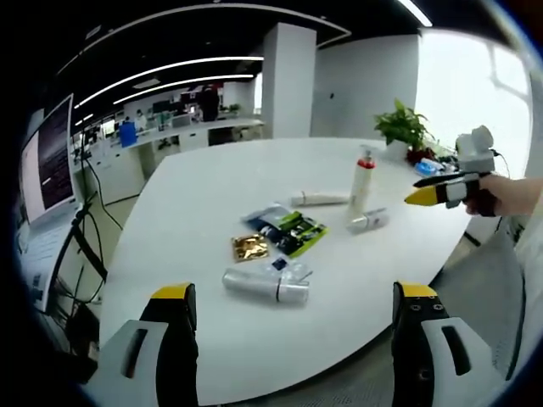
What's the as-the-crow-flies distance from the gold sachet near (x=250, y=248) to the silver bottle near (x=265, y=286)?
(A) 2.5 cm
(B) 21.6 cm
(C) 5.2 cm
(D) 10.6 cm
D
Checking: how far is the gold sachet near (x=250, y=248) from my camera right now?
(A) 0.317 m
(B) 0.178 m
A
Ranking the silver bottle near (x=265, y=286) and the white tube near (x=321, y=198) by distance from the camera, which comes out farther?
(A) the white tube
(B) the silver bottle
A
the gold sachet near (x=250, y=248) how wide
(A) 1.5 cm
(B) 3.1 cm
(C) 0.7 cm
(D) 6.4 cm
D
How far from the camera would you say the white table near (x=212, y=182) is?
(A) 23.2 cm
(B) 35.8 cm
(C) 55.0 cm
C
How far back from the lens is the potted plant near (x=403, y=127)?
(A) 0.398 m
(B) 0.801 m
B
